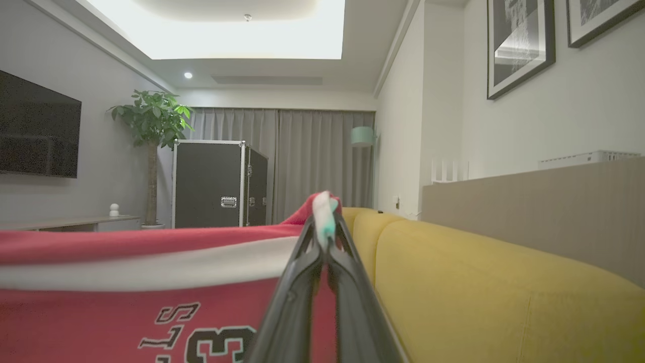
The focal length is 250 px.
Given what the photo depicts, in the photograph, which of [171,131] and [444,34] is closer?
[444,34]

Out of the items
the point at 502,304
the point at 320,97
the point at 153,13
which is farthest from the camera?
the point at 320,97

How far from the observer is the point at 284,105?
3530 millimetres

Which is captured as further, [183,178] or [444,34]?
[183,178]

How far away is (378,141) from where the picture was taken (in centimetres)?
326.6

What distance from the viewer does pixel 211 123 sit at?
360.2 cm

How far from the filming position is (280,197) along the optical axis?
356.3 centimetres

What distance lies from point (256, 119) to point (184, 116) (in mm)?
939

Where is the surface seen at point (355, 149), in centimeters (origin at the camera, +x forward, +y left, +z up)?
(356.0, -46.9, 74.4)

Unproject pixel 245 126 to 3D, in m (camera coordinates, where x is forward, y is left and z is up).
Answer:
(3.592, 1.123, 1.095)

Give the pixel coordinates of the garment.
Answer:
(125,282)

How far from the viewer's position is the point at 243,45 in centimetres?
255.2

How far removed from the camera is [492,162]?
4.331ft

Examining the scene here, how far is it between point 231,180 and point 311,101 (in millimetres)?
1782

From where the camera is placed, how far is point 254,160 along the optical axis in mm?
2754

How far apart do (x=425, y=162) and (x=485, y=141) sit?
14.24 inches

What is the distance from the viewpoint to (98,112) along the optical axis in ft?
7.929

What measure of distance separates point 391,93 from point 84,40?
3024 mm
